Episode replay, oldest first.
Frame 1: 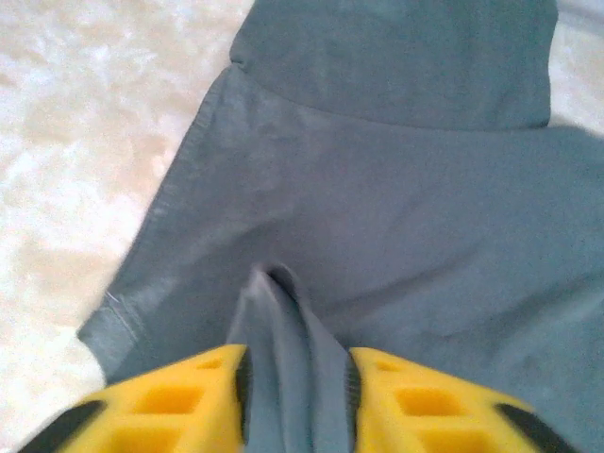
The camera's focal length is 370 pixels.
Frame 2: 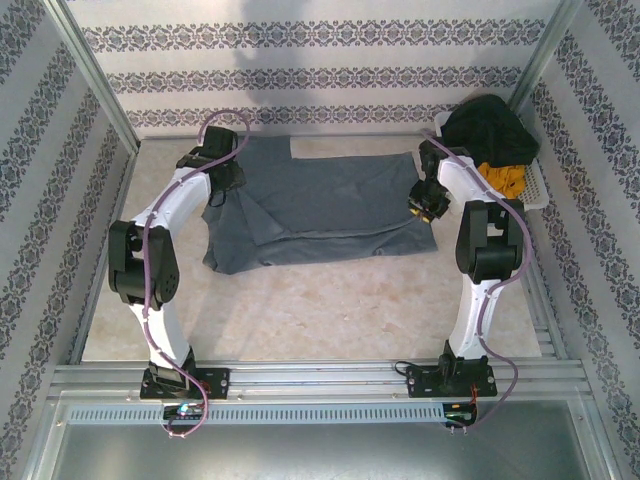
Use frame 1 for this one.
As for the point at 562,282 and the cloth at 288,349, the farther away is the point at 562,282.
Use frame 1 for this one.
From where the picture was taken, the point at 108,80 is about 231 millimeters away.
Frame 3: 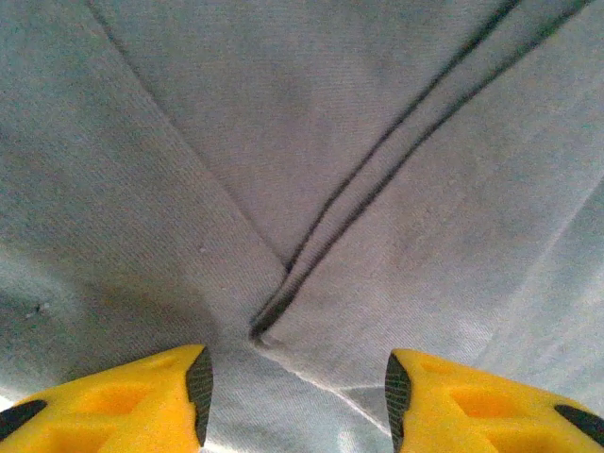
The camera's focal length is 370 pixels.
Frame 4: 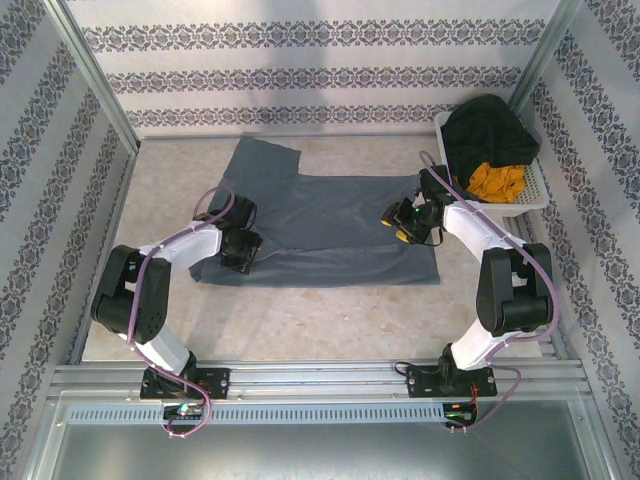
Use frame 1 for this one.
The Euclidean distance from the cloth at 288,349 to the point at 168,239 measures 95 millimeters.
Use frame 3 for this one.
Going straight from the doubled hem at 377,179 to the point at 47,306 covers 89 millimeters.
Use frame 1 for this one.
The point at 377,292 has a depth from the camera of 231 millimeters.
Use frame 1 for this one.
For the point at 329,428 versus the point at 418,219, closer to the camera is the point at 329,428.
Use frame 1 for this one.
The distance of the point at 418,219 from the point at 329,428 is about 137 millimeters.
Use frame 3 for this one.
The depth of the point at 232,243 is 95 millimeters.
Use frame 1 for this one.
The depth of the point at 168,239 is 221 millimeters.
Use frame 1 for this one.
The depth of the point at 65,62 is 230 millimeters.
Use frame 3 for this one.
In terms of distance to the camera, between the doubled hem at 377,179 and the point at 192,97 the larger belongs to the doubled hem at 377,179.
